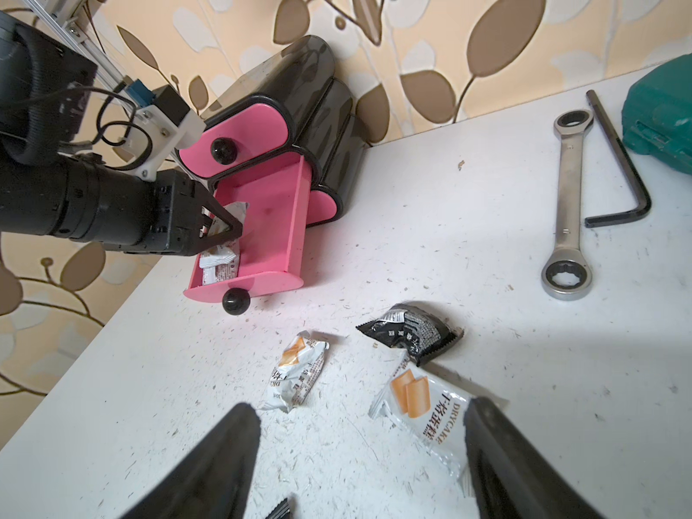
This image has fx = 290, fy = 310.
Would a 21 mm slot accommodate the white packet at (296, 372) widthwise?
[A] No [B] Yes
[A] No
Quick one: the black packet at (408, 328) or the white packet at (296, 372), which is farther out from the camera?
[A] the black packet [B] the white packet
[B] the white packet
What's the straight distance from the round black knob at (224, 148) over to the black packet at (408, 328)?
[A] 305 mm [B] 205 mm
[A] 305 mm
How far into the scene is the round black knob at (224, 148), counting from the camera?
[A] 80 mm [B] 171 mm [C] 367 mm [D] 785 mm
[C] 367 mm
